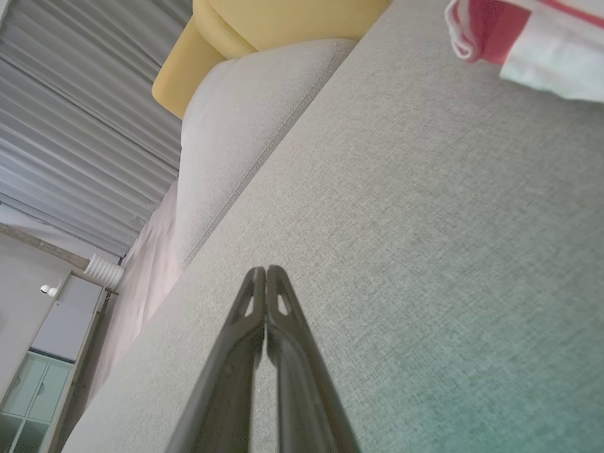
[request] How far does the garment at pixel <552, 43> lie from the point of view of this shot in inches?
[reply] 5.2 in.
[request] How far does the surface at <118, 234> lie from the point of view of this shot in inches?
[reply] 143.5 in.
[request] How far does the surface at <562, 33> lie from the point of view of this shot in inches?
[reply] 5.0 in.
